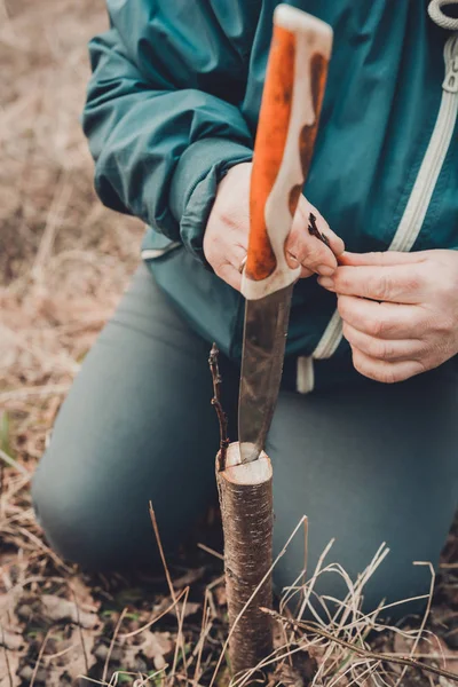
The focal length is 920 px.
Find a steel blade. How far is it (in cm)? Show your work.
Location: (261, 369)
Opposite edges: (247, 460), (273, 293)
Apparent span = sqrt((273 - 247)**2 + (460 - 293)**2) = 169 px
Physical span ~ 8.4 cm
Depth = focal length * physical span / apparent span = 920 * 8.4 / 169 = 45.7 cm
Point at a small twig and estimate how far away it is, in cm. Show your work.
Location: (219, 405)
Opposite edges: (213, 344), (224, 467)
Apparent span = sqrt((224 - 213)**2 + (467 - 344)**2) = 123 px
Physical span ~ 6.0 cm
Depth = focal length * physical span / apparent span = 920 * 6.0 / 123 = 44.9 cm
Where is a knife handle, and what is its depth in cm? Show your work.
Location: (285, 144)
Opposite edges: (258, 298), (303, 12)
Apparent span = sqrt((303 - 258)**2 + (298 - 12)**2) = 290 px
Physical span ~ 12.2 cm
Depth = focal length * physical span / apparent span = 920 * 12.2 / 290 = 38.7 cm
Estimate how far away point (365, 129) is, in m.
0.580
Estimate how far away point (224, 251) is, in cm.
55.3
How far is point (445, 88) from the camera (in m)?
0.572
